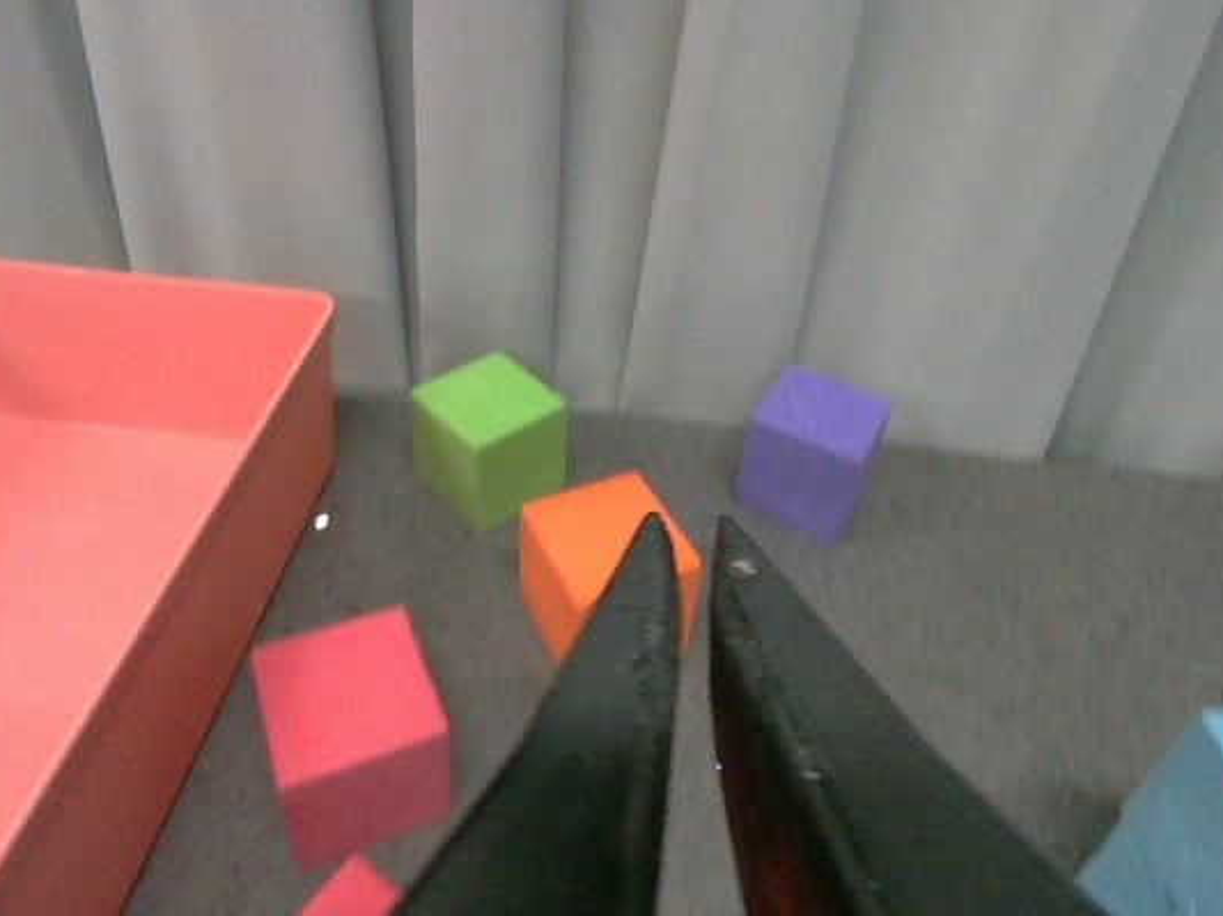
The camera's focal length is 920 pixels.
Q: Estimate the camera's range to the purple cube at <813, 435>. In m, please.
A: It's about 0.471 metres away.
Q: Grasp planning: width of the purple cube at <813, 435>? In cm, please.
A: About 6.3 centimetres across.
